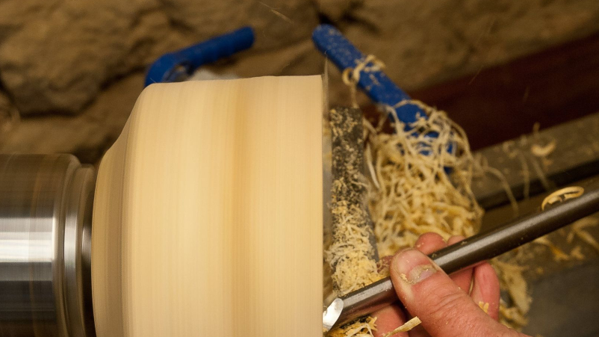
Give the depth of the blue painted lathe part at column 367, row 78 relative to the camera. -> about 17.1 in
